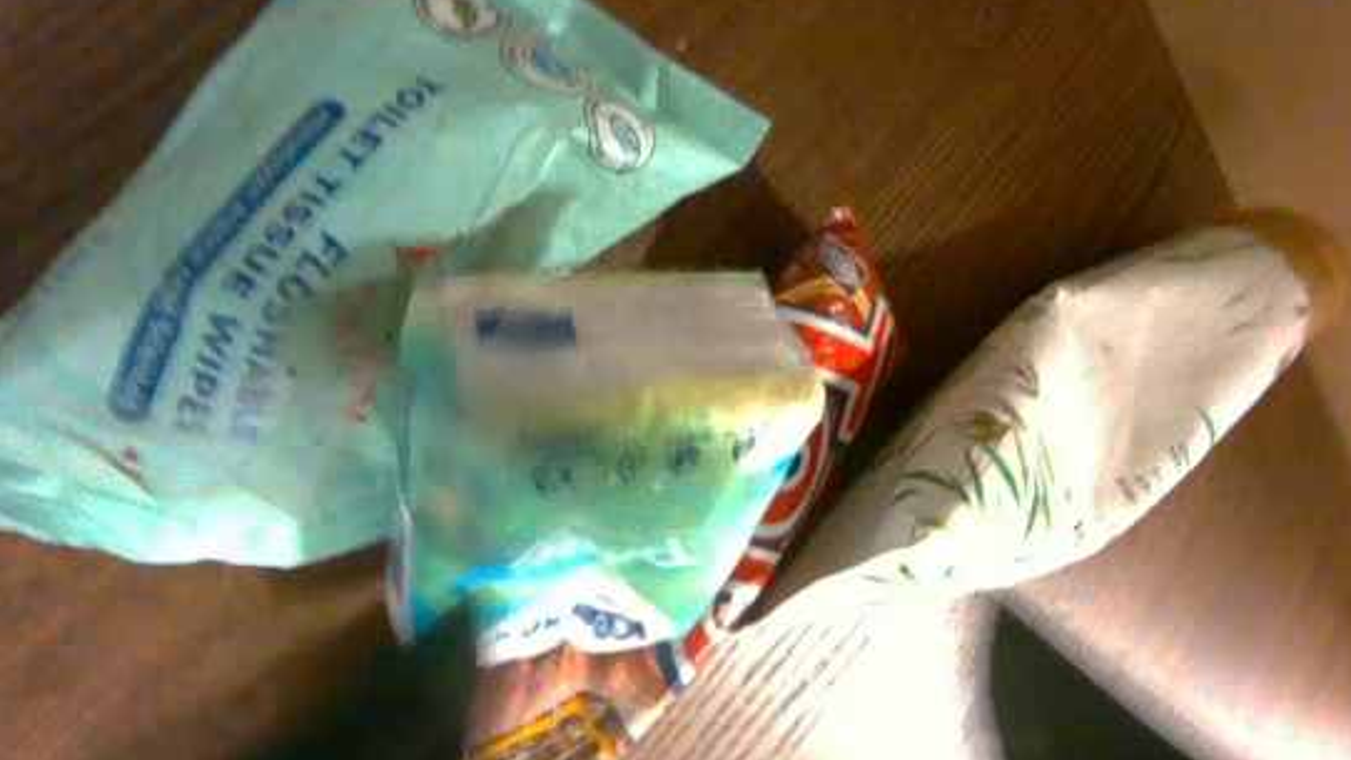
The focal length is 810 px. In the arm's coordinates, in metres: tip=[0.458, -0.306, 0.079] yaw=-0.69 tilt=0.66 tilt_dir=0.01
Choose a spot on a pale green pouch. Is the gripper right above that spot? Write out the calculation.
Pale green pouch: pixel (432, 108)
Going straight down, the gripper lands at: (649, 579)
Gap right in the picture ≈ -0.026 m
Gap up in the picture ≈ 0.066 m
Picture right, in the arm's axes = (cos(yaw), sin(yaw)) = (cos(-0.69), sin(-0.69)) = (0.771, -0.637)
Picture up, in the arm's axes = (-sin(yaw), cos(yaw)) = (0.637, 0.771)
Move = gap right * picture right + gap up * picture up = -0.026 * (0.771, -0.637) + 0.066 * (0.637, 0.771) = (0.022, 0.067) m
Goal = tip + move = (0.458, -0.306) + (0.022, 0.067) = (0.480, -0.239) m
Distance to move = sqrt(0.022^2 + 0.067^2) = 0.071 m
Lined up (within 0.02 m)? 0.071 >= 0.02, so no
